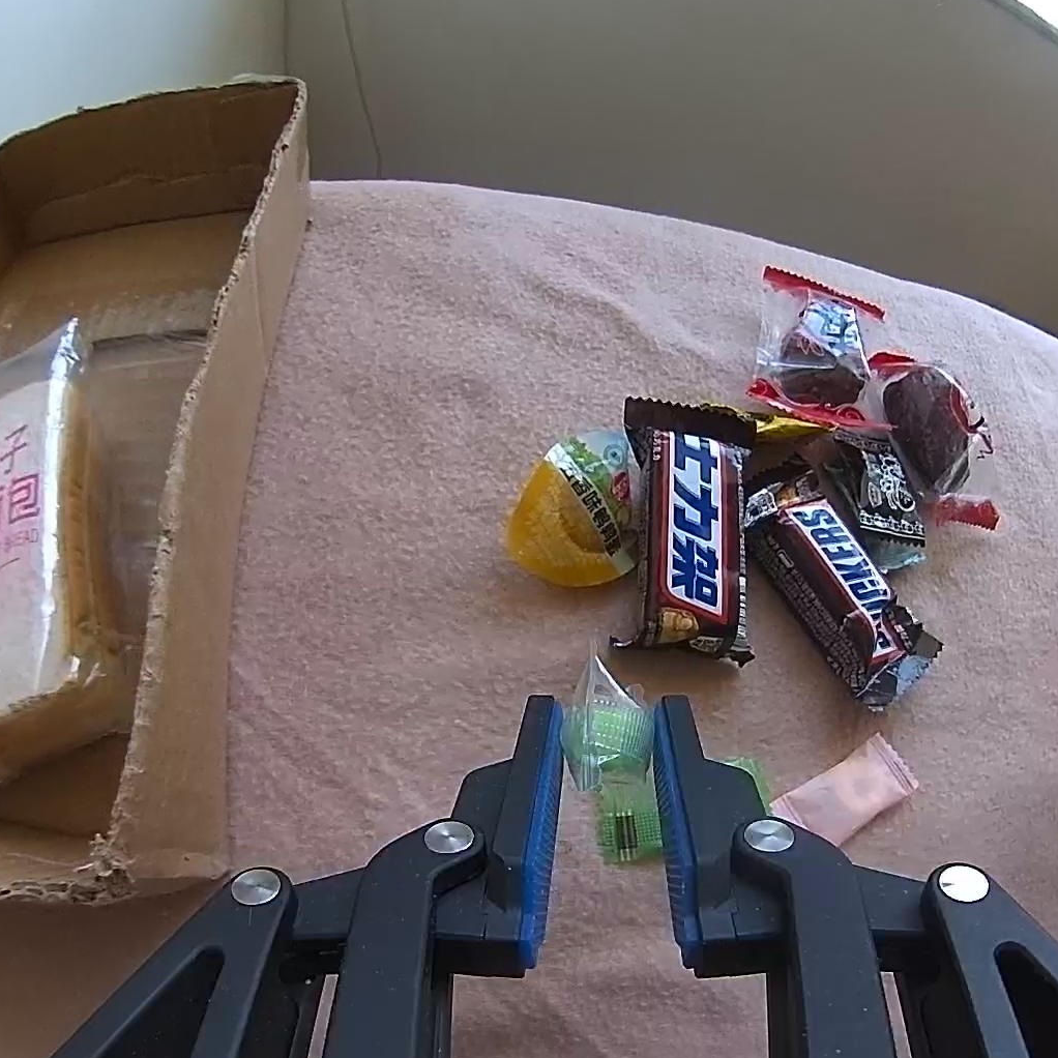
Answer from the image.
Looking from the camera, should the label 'the flat green candy at pixel x=634, y=822 is on the right of the pink candy at pixel x=846, y=788' be rejected? Answer: yes
If the yellow jelly cup and the flat green candy at pixel x=634, y=822 were slid sideways until both sat on one line of sight from the camera, which would block the view of the other, the flat green candy at pixel x=634, y=822 or the yellow jelly cup? Answer: the flat green candy
Measured horizontally, which is nearer the right border of the photo: the pink candy at pixel x=846, y=788 or the yellow jelly cup? Answer: the pink candy
If the yellow jelly cup gets picked up only if it is not closer to the camera than the flat green candy at pixel x=634, y=822, does the yellow jelly cup get picked up? Answer: yes
Rejecting the object shown higher in the frame, which of the flat green candy at pixel x=634, y=822 or the yellow jelly cup would be chosen? Answer: the flat green candy
